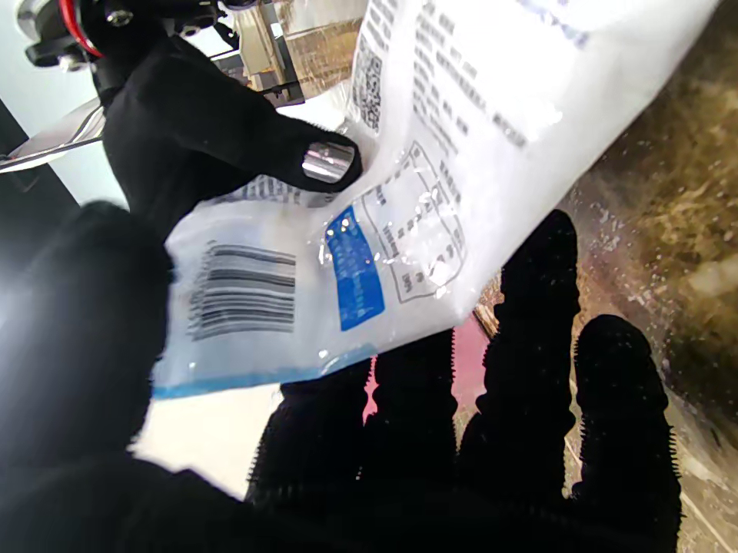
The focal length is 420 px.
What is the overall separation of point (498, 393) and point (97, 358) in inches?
3.21

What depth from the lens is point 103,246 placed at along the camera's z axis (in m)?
0.07

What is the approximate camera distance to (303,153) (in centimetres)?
12.9

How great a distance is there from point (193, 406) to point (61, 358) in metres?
1.01

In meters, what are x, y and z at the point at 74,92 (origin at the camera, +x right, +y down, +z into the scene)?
(-2.086, -1.304, 3.039)

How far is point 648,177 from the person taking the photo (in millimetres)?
93

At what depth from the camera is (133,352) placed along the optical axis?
6.1cm

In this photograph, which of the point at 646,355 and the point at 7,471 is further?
the point at 646,355

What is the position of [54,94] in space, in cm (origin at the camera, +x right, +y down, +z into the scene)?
(-222.8, -128.5, 303.2)

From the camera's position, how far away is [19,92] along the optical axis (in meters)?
3.00

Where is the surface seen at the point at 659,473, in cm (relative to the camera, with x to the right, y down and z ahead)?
(6.8, 4.6, 9.5)

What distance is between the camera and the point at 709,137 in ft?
0.25

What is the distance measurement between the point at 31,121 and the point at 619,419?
4.09 m

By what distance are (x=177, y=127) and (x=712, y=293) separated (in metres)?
0.15

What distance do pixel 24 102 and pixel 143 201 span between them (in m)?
3.90

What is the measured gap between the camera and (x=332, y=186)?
0.425 feet

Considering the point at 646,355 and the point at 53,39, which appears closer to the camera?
the point at 646,355

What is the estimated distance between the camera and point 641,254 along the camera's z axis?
104mm

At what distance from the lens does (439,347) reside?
0.11 metres

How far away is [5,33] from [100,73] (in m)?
3.75

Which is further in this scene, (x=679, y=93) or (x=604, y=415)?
(x=604, y=415)

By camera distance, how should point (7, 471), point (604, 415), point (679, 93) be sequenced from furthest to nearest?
1. point (604, 415)
2. point (679, 93)
3. point (7, 471)

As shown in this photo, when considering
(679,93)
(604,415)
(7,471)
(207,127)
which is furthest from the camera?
(207,127)
